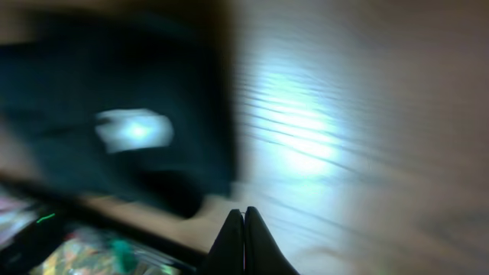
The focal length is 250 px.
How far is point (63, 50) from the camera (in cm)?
18.2
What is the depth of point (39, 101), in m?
0.200
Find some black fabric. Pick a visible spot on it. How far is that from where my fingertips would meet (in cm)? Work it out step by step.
Where the fingertips would meet: at (241, 227), depth ~ 9.5 cm
Black fabric: at (101, 66), depth ~ 17.7 cm
Ahead = object depth - fingertip depth = 17.7 - 9.5 = 8.2 cm
Right of the fingertips ~ -10.1 cm
Down from the fingertips ~ -8.5 cm
Distance = sqrt(ahead**2 + right**2 + down**2) = sqrt(8.2**2 + (-10.1)**2 + (-8.5)**2) = 15.5 cm
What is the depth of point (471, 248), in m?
0.177
